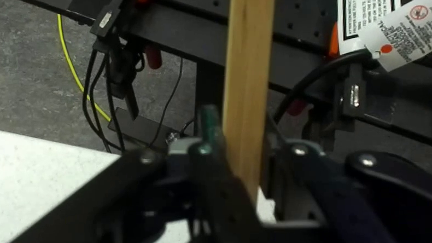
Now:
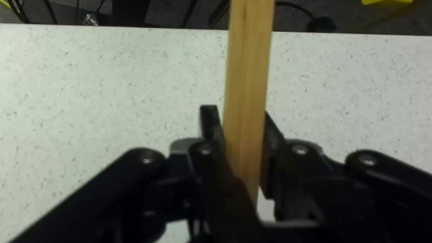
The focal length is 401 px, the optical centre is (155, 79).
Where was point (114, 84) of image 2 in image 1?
hidden
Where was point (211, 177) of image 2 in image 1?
on the gripper
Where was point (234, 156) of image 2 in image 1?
on the gripper
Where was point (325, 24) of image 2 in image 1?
hidden
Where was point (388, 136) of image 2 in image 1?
out of view
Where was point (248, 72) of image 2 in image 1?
moved
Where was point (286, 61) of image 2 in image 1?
hidden
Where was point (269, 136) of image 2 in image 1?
on the gripper
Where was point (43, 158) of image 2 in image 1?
out of view
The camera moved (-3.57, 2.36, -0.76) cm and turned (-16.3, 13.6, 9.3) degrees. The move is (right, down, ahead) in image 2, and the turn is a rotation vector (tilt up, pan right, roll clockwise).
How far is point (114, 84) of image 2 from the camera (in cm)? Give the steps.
Match in image 1: hidden, so can't triangulate
Depth by eye ≈ 31.9 cm
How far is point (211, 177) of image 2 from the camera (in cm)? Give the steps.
Match in image 1: it moves with the camera, so can't triangulate
Depth by eye ≈ 10.5 cm
